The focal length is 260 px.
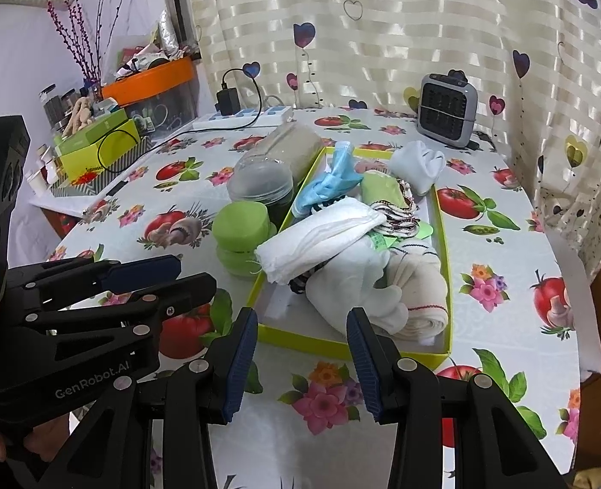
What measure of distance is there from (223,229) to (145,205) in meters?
0.256

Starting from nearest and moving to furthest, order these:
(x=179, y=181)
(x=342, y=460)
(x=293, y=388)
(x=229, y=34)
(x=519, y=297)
(x=342, y=460), (x=293, y=388), (x=519, y=297), (x=179, y=181), (x=229, y=34)

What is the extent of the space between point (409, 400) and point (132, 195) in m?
0.512

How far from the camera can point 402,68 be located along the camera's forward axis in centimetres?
46.9

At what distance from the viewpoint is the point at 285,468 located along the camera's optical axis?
0.129 m

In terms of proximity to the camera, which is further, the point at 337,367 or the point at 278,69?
the point at 278,69

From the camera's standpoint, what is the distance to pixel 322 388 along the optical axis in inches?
6.70

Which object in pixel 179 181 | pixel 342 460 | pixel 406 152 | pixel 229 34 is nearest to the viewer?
pixel 342 460

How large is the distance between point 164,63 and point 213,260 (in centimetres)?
61.0

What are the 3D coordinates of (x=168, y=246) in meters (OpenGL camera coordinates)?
(-0.164, -0.002, -0.298)

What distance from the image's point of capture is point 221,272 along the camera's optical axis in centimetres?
26.1

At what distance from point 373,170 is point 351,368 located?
0.222m

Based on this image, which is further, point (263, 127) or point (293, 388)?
point (263, 127)

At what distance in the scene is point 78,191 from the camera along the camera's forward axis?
0.473 metres

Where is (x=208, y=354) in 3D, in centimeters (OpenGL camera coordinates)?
(-3.3, -3.9, -8.4)

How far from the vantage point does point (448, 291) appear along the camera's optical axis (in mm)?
177

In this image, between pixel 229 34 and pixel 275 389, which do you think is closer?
pixel 275 389

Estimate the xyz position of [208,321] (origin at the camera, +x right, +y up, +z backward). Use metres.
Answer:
(-0.083, -0.069, -0.220)

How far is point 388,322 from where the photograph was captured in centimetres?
16.4

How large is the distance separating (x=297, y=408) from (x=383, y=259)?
5.03 inches

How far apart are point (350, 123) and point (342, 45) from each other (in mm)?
194

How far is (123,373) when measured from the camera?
7.0 centimetres

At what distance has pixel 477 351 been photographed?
169 mm
